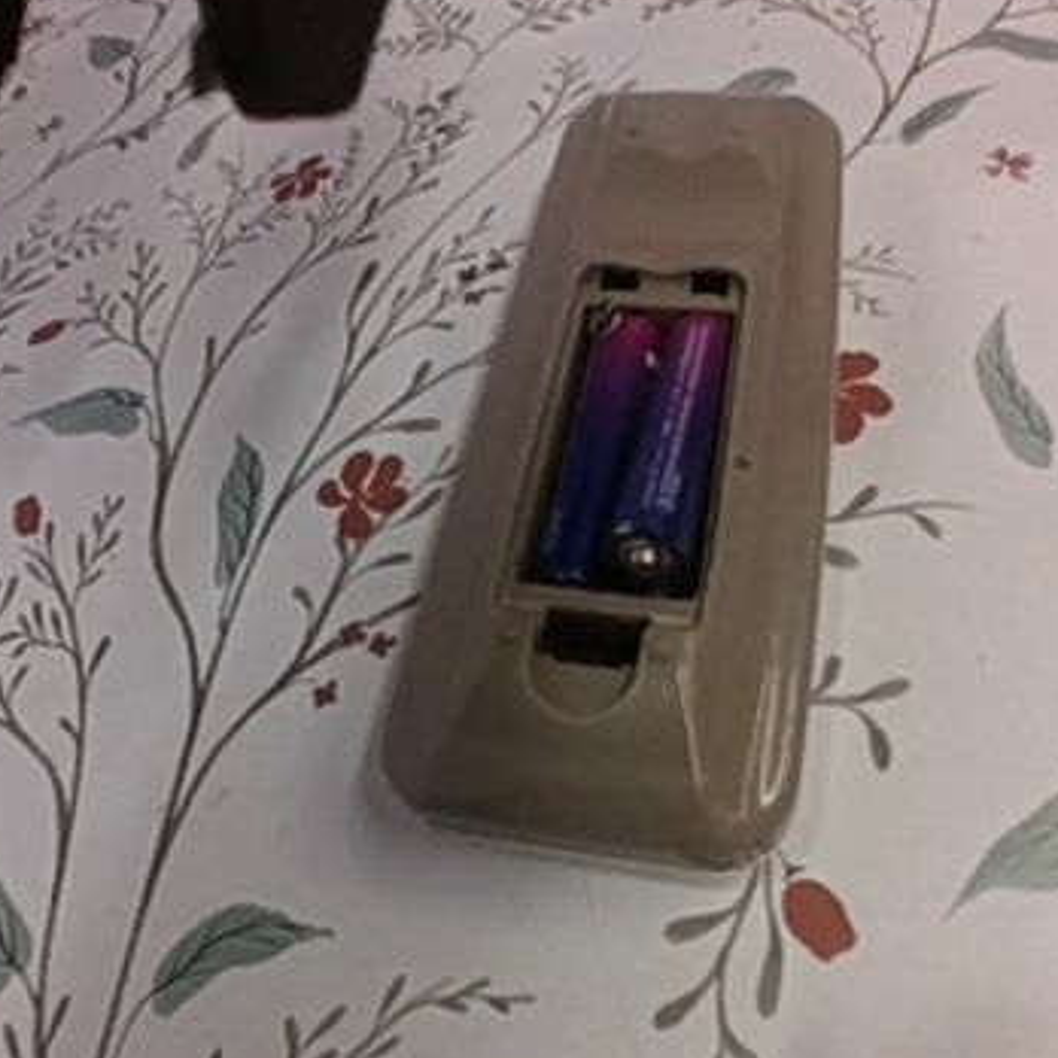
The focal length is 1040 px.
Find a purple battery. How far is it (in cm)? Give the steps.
Pixel: (655, 530)
Endpoints: (633, 444), (716, 460)
Size in pixels = √((716 − 633)² + (460 − 444)²) = 85 px
Actual size ≈ 1.0 cm
Depth = focal length × actual size / size in pixels = 1040 × 1.0 / 85 = 12.2 cm
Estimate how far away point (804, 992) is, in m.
0.11
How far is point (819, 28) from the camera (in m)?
0.20
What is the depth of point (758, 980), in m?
0.11
